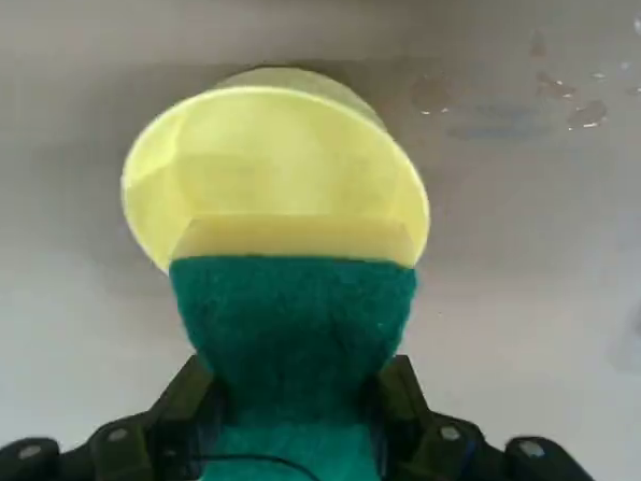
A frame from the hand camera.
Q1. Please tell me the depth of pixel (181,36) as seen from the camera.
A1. 6.2 inches

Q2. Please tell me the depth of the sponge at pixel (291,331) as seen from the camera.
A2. 4.3 inches

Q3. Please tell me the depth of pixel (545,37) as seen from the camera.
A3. 5.9 inches

